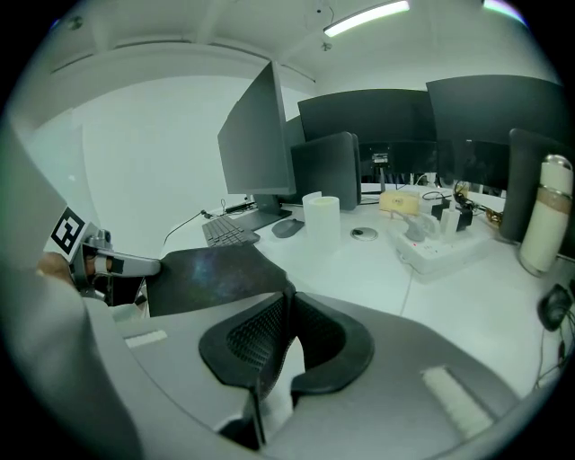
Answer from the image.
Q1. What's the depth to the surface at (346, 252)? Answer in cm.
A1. 25.3 centimeters

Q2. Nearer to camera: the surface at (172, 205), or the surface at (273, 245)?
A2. the surface at (273, 245)

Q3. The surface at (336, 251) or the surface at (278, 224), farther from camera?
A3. the surface at (278, 224)

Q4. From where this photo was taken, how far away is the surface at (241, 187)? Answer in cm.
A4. 50.9 centimeters

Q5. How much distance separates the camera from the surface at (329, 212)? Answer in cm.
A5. 23.4 centimeters

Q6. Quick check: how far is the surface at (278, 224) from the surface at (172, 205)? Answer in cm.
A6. 137.6 centimeters

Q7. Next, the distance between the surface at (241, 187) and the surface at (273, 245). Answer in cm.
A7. 31.0 centimeters

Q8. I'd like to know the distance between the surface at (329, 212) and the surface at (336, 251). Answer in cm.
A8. 8.5 centimeters

